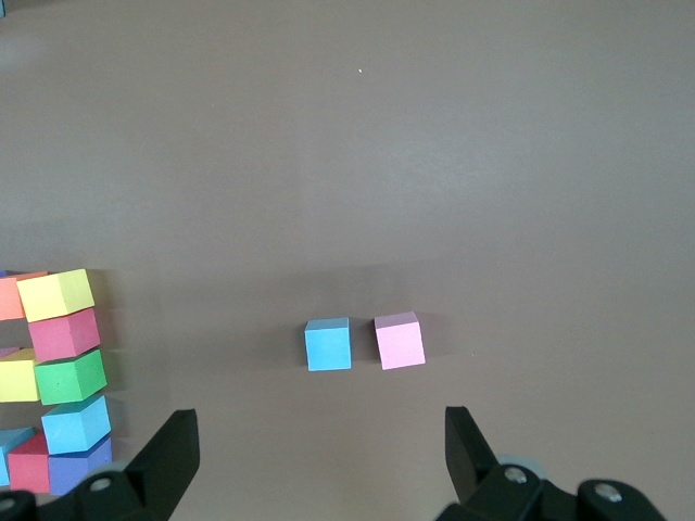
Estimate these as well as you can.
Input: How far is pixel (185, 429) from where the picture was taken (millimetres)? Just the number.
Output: 139
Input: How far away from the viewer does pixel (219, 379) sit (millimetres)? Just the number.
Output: 662
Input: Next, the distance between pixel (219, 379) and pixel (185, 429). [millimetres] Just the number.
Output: 559
